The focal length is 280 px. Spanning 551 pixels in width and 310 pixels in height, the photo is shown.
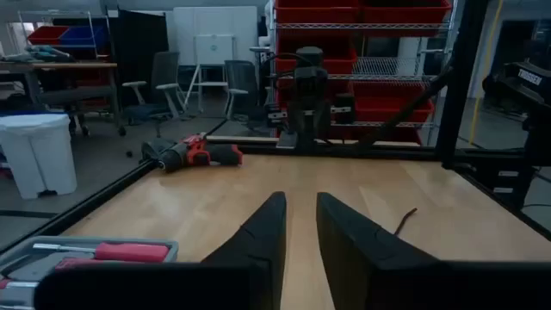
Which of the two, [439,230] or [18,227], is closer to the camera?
[439,230]

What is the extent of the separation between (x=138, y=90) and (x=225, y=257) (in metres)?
3.645

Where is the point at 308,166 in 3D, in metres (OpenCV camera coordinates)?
(0.077, 0.023, 0.690)

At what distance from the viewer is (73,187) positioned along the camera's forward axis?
7.752 ft

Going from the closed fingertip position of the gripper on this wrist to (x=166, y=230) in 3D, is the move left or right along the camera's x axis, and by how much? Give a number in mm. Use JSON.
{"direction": "left", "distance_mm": 180}

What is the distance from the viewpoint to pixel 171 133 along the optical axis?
11.792ft

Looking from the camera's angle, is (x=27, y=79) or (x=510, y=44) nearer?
(x=27, y=79)

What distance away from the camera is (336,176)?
25.02 inches

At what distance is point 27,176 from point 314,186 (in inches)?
102.48

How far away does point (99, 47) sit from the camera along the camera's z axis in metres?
4.591

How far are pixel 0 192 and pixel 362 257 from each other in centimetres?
323.9

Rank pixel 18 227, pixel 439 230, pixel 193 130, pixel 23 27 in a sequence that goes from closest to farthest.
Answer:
pixel 439 230
pixel 18 227
pixel 193 130
pixel 23 27

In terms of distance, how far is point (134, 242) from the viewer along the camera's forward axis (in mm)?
359

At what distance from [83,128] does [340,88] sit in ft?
12.010

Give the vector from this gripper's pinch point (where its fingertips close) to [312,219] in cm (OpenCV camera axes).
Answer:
(4.9, 8.3, 35.2)

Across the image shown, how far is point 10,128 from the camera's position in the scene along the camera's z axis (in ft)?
6.562

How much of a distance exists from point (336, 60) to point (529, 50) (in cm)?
473.0

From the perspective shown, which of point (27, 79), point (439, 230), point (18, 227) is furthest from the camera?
point (27, 79)

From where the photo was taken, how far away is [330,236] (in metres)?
0.088

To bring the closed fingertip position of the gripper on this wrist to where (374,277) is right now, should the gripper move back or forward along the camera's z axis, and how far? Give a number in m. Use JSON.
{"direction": "back", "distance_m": 0.050}

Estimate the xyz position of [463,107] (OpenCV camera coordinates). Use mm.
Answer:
(454, -122, 672)

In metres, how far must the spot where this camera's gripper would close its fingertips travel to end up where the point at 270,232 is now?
0.039

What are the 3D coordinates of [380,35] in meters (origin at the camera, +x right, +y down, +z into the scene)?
(0.709, -0.840, 1.909)

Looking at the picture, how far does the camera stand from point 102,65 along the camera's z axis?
3.415 m

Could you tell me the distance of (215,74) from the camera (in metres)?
5.400

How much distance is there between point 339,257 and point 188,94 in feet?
18.290

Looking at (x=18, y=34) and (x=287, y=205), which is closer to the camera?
(x=287, y=205)
